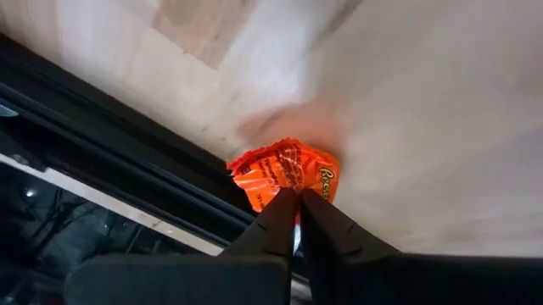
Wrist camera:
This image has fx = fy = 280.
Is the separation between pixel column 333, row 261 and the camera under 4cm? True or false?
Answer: false
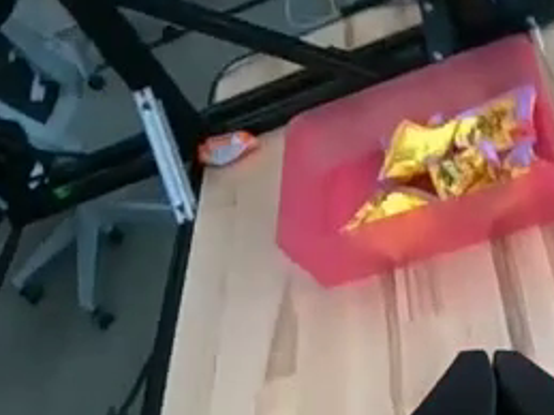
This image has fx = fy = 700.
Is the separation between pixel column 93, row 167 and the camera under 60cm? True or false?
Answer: false
